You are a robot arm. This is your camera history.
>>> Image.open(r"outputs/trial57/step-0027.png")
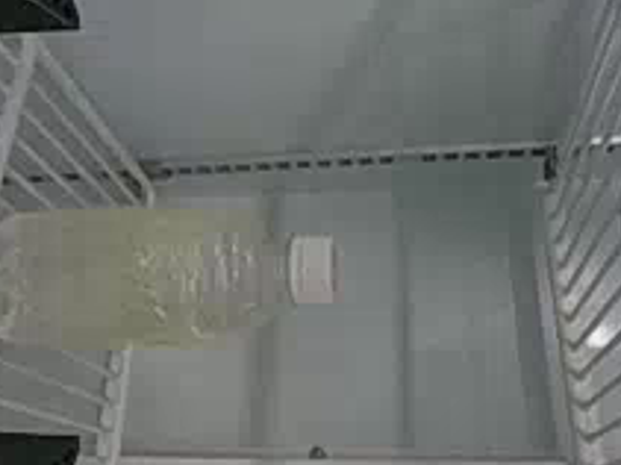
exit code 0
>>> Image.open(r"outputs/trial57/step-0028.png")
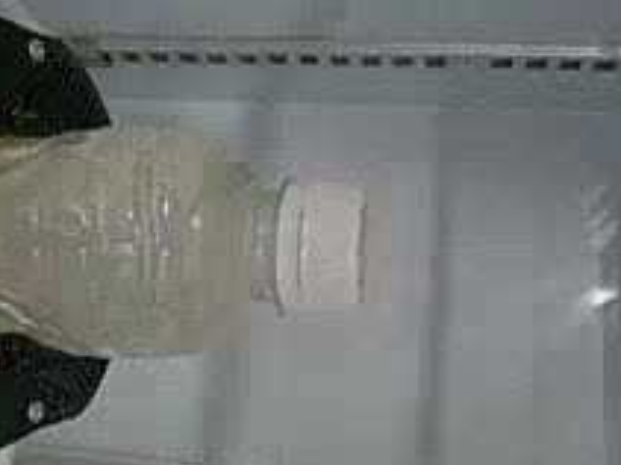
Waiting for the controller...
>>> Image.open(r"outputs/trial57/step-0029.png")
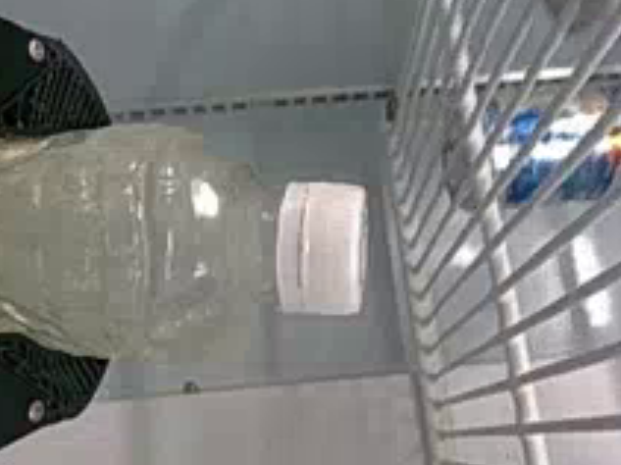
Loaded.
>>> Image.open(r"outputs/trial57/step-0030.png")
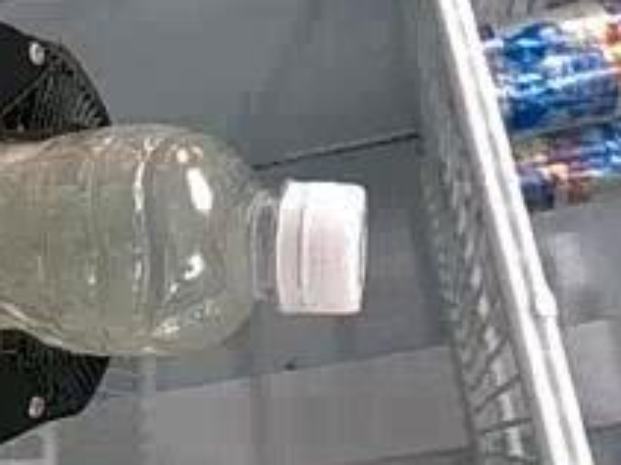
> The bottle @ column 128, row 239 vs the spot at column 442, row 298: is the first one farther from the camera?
No.
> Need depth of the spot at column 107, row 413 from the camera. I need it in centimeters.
57.2 cm.
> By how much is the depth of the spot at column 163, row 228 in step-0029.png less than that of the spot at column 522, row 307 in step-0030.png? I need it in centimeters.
8.0 cm.
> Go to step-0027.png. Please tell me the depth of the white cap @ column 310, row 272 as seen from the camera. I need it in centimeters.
26.6 cm.
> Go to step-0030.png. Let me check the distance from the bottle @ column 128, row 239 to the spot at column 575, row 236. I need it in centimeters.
52.1 cm.
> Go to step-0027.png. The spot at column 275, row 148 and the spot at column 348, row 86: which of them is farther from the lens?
The spot at column 275, row 148.
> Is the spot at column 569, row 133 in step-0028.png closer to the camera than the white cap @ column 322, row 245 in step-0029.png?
No.
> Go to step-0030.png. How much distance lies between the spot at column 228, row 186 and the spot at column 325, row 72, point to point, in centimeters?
35.4 cm.
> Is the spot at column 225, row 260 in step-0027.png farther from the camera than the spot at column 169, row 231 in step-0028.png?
Yes.
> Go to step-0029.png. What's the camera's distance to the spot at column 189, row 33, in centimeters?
36.8 cm.
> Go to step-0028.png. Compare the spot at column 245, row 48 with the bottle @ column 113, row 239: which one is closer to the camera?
The bottle @ column 113, row 239.
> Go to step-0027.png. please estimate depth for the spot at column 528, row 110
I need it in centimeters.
37.7 cm.
